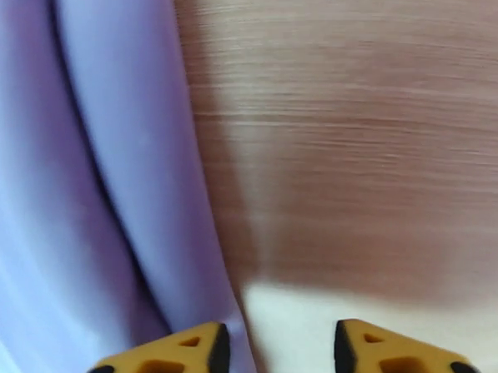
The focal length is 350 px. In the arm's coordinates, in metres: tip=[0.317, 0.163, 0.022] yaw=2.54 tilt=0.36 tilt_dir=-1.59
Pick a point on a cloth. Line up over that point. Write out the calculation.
Cloth: pixel (102, 116)
Going straight down, the gripper lands at: (295, 305)
Error right in the picture ≈ -0.047 m
Error up in the picture ≈ 0.061 m
Picture right, in the arm's axes = (cos(yaw), sin(yaw)) = (cos(2.54), sin(2.54)) = (-0.824, 0.566)
Picture up, in the arm's axes = (-sin(yaw), cos(yaw)) = (-0.566, -0.824)
Move = error right · picture right + error up · picture up = -0.047 · (-0.824, 0.566) + 0.061 · (-0.566, -0.824) = (0.004, -0.077) m
New position = tip + move = (0.317, 0.163) + (0.004, -0.077) = (0.321, 0.086) m
Distance to move = √(0.004² + (-0.077)²) = 0.077 m
Lined up before the move (within 0.02 m)? 0.077 ≥ 0.02, so no
